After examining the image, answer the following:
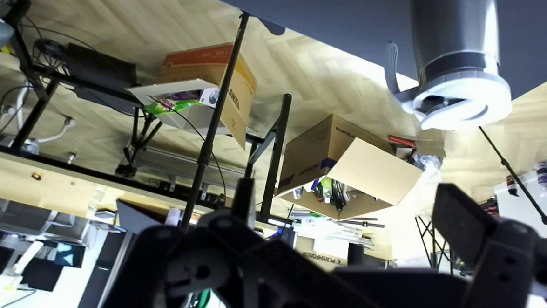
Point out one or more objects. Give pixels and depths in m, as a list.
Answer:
- open cardboard box (374, 171): 1.900 m

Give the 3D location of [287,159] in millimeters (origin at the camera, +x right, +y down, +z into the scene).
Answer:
(98, 36, 2374)

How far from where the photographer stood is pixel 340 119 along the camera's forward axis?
2.07m

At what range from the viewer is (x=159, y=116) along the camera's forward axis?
1.98 meters

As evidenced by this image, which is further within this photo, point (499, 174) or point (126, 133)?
point (126, 133)

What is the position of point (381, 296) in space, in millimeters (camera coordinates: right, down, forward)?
(27, 36, 85)

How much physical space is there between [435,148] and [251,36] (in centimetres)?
135.7

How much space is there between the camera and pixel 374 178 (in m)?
1.92

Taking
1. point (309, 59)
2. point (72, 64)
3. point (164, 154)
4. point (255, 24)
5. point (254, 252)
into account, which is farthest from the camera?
point (164, 154)

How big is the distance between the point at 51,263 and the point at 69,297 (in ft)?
1.35

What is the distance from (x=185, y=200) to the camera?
1.53 m

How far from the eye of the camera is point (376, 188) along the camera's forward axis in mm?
1953

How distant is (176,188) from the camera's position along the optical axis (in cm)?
361.8

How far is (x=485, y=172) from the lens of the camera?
2382 mm

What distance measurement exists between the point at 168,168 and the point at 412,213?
7.388ft

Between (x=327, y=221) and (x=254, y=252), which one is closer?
(x=254, y=252)

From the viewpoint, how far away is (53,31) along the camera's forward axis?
1.86 metres

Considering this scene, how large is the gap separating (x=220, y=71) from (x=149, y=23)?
442mm
